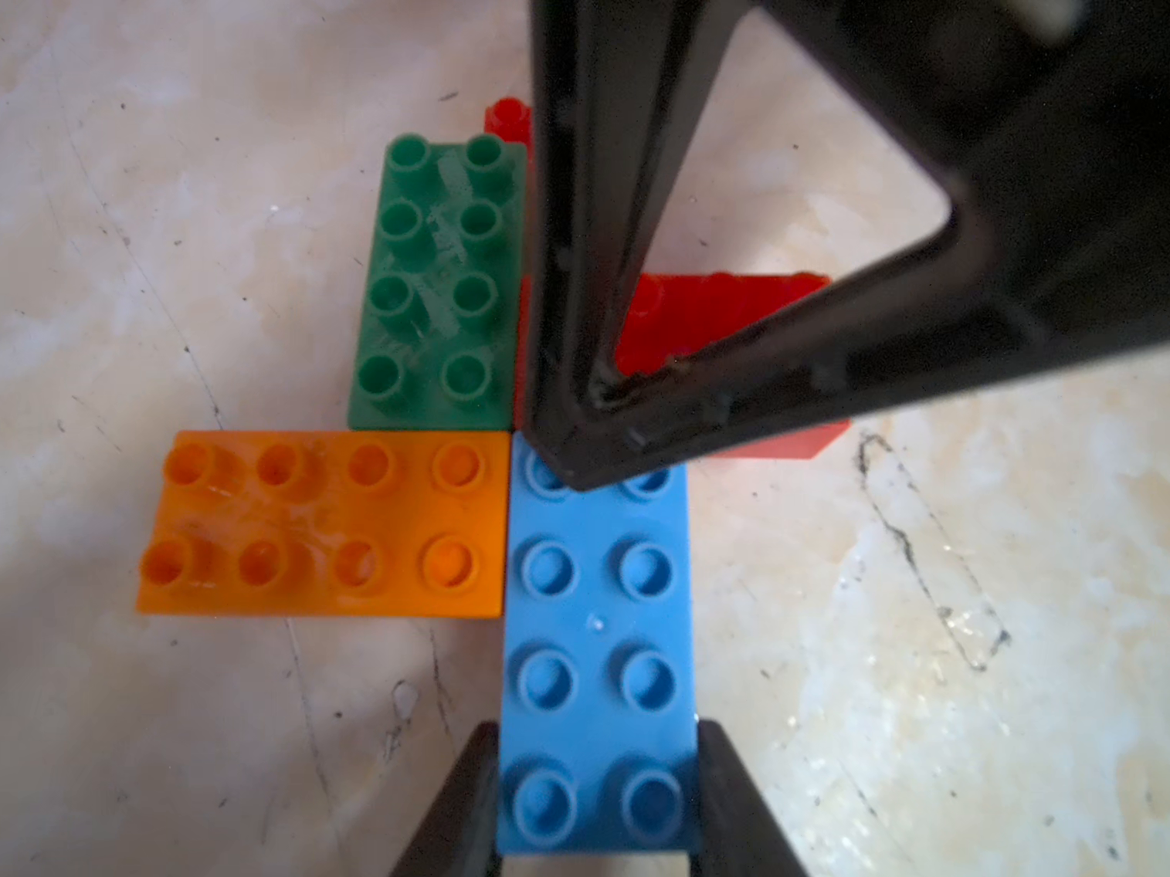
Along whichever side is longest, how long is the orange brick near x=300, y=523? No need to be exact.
approximately 6 cm
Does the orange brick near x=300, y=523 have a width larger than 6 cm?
no
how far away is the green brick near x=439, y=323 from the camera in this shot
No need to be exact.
approximately 10 cm
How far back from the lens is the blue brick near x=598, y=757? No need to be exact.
approximately 8 cm
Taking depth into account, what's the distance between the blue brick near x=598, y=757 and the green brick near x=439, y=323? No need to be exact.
approximately 8 cm
